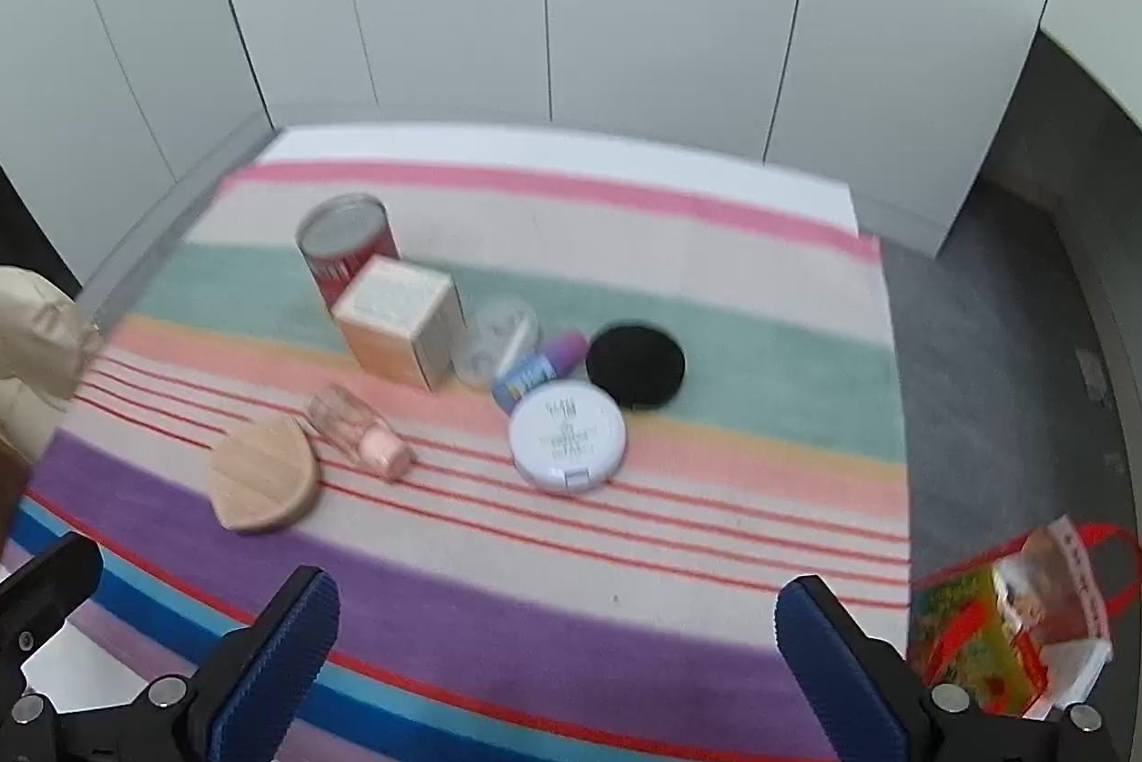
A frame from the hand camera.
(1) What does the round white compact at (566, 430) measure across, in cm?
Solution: 5.6 centimetres.
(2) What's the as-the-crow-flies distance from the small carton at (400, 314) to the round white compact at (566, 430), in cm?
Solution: 10.0 centimetres.
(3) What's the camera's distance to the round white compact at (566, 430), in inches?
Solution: 10.7 inches.
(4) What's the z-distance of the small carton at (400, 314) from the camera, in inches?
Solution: 10.5 inches.
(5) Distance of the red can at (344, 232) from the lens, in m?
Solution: 0.293 metres.
